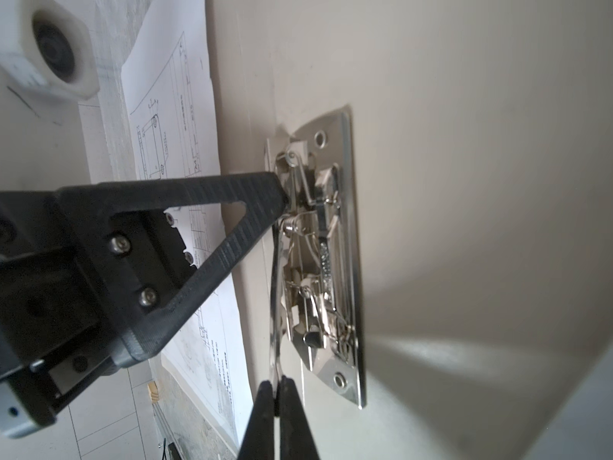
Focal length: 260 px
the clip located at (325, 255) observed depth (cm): 10
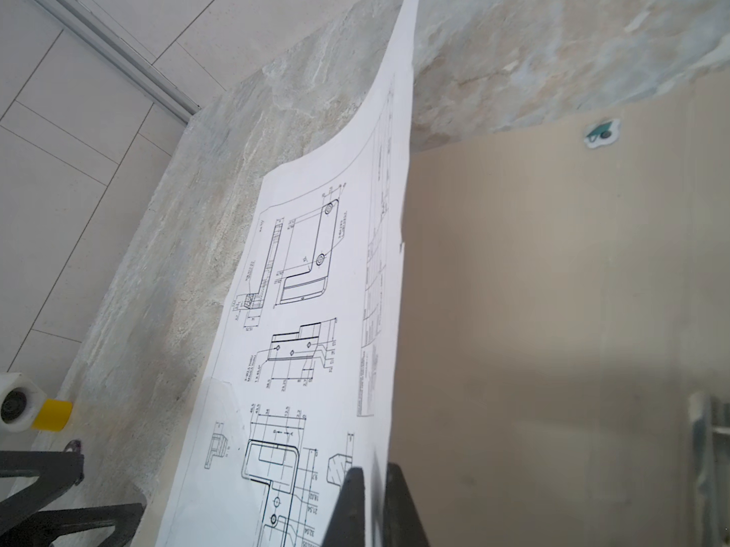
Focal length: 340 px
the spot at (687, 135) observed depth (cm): 12
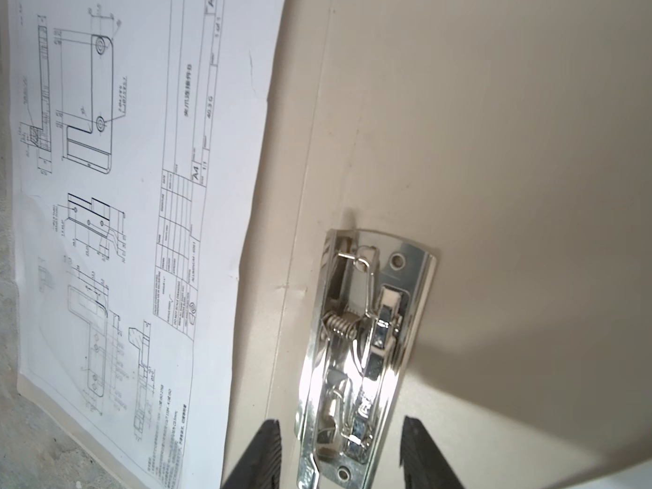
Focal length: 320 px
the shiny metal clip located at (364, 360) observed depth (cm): 12
